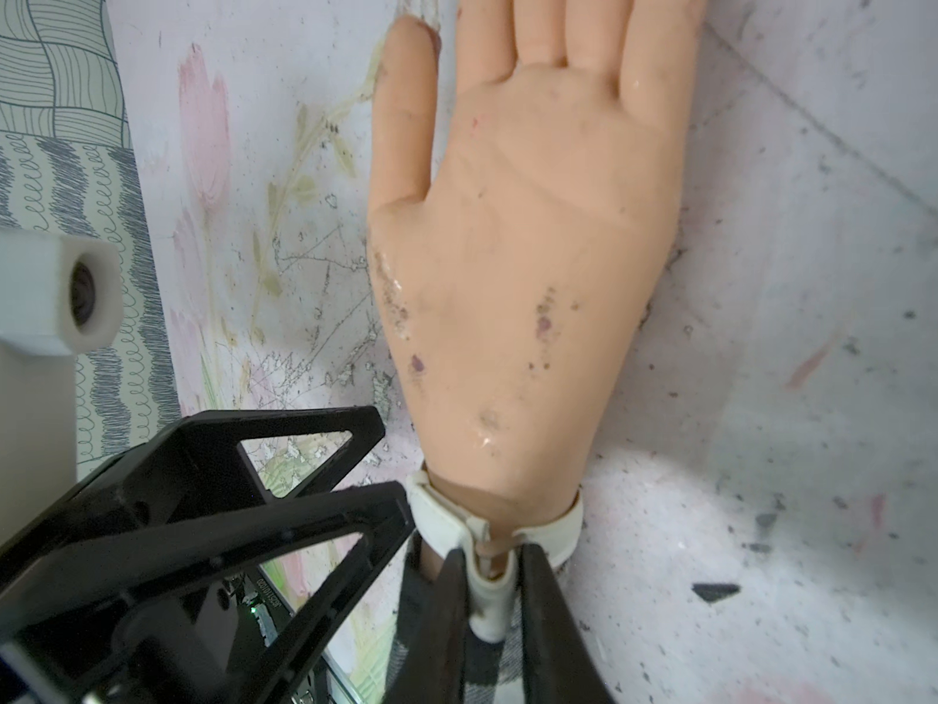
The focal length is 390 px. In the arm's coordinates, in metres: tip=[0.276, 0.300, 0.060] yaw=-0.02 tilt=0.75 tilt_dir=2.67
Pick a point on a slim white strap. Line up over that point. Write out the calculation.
Slim white strap: pixel (449, 526)
Going straight down, the gripper lands at: (585, 489)
Gap right in the picture ≈ -0.009 m
Gap up in the picture ≈ 0.009 m, ignoring height (the point only appears below the landing spot because of the viewpoint)
Picture right, in the arm's axes = (cos(yaw), sin(yaw)) = (cos(-0.02), sin(-0.02)) = (1.000, -0.020)
Picture up, in the arm's axes = (-sin(yaw), cos(yaw)) = (0.020, 1.000)
Move = gap right · picture right + gap up · picture up = -0.009 · (1.000, -0.020) + 0.009 · (0.020, 1.000) = (-0.009, 0.009) m
Goal = tip + move = (0.276, 0.300) + (-0.009, 0.009) = (0.267, 0.309) m
Length of the move = √((-0.009)² + 0.009²) = 0.013 m
Lined up already (within 0.02 m)? 0.013 < 0.02, so yes
